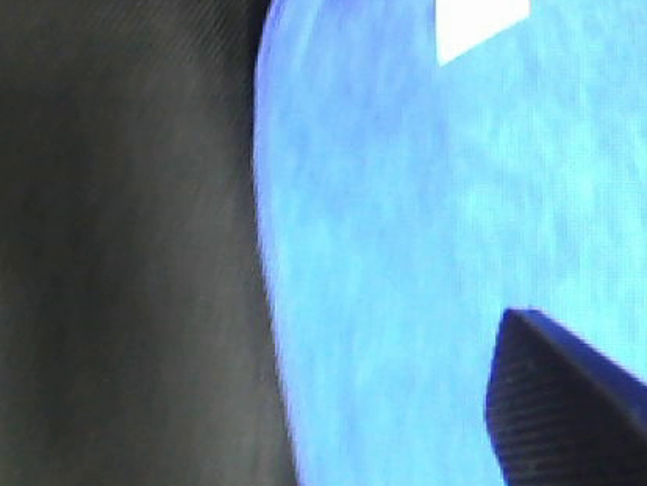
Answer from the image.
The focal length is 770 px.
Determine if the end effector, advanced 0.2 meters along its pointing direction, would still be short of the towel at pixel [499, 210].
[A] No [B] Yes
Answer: [A]
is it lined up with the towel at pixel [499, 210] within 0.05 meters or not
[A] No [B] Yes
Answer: [A]
